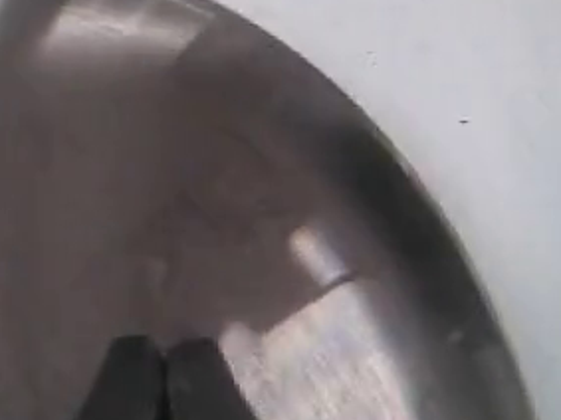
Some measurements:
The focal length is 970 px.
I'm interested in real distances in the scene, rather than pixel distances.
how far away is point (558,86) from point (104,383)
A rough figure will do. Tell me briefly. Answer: distance from point (104,383) to point (558,86) is roughly 27 cm
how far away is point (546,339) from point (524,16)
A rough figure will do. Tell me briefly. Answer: distance from point (524,16) to point (546,339) is roughly 11 cm
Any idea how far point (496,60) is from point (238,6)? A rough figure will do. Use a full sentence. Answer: A string stretched from point (496,60) to point (238,6) would measure 11 cm.
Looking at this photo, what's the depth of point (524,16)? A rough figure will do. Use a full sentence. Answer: Seen from the camera, point (524,16) lies at a depth of 34 cm.
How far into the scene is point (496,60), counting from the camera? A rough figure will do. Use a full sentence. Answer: As far as I can tell, point (496,60) is 32 cm from the camera.
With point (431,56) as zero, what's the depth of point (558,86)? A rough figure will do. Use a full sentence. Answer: The difference in camera distance, point (558,86) minus point (431,56), is 5 cm.
